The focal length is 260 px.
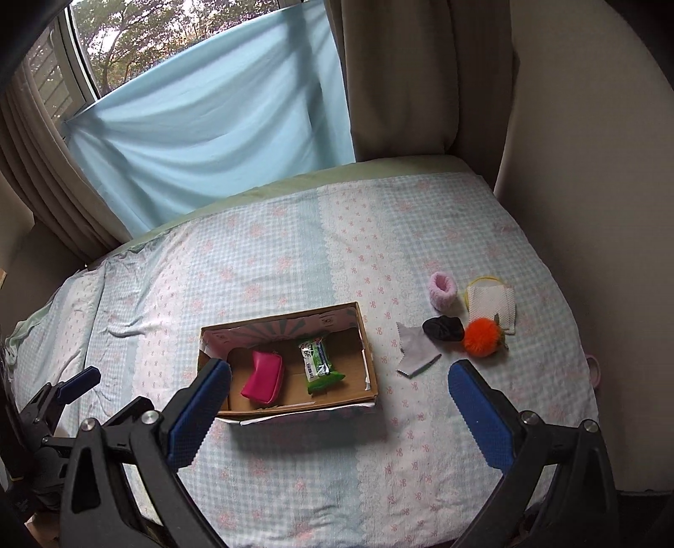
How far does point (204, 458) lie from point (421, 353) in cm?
50.4

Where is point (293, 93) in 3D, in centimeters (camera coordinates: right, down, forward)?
(-16.3, -73.0, 74.9)

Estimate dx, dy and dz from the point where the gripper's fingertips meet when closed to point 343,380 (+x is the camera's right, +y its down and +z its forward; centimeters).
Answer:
(0.9, 13.4, 33.6)

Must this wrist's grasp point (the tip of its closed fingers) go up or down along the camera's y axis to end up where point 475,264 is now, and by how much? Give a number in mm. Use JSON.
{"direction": "up", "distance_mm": 95}

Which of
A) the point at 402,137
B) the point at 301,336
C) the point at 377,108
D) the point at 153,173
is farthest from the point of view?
the point at 153,173

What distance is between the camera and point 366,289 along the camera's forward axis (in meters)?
0.561

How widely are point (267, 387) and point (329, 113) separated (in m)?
0.967

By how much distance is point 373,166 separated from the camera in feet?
2.593

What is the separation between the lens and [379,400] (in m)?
0.434

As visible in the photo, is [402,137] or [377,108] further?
[402,137]

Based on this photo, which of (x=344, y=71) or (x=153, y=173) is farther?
(x=153, y=173)

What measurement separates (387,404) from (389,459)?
104mm

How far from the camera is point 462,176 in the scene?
696mm

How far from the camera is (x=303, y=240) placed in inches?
26.10

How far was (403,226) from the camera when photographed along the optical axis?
2.076 ft

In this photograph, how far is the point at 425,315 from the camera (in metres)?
0.506

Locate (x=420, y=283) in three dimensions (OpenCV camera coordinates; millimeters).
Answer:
(182, -14, 545)

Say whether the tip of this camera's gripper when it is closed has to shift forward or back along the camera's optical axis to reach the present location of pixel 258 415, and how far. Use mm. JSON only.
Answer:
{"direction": "forward", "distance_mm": 237}

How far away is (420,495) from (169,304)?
769 mm

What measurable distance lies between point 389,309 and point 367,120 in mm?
618

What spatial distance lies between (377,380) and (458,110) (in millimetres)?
856

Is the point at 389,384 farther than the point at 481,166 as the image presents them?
No

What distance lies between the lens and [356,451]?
390 mm

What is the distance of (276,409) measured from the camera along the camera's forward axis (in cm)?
35.9

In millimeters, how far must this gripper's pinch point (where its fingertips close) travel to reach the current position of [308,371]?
345

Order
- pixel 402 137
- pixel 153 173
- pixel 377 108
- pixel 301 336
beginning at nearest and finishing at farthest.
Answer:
pixel 301 336
pixel 377 108
pixel 402 137
pixel 153 173

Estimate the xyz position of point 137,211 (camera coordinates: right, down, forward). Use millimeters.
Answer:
(-1051, -408, 1001)
